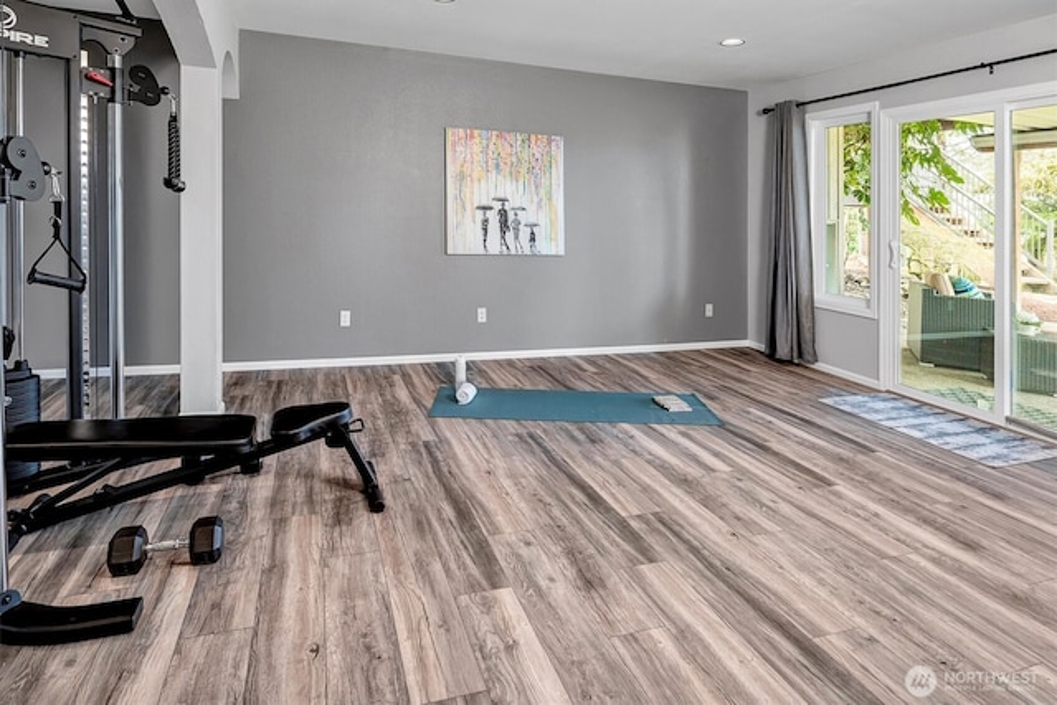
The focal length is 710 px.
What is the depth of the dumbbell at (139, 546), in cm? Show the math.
Endpoints: (106, 554), (224, 537)
Actual size ~ 38.8 cm
Apparent size = sqrt((224 - 106)**2 + (554 - 537)**2) = 119 px
Depth = focal length * actual size / apparent size = 710 * 38.8 / 119 = 231.5 cm
